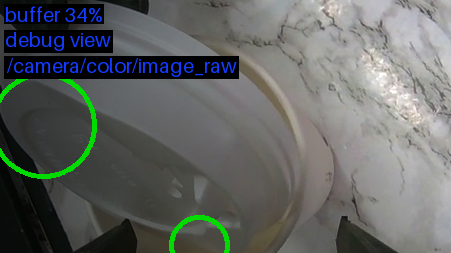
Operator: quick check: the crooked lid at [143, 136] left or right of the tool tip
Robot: left
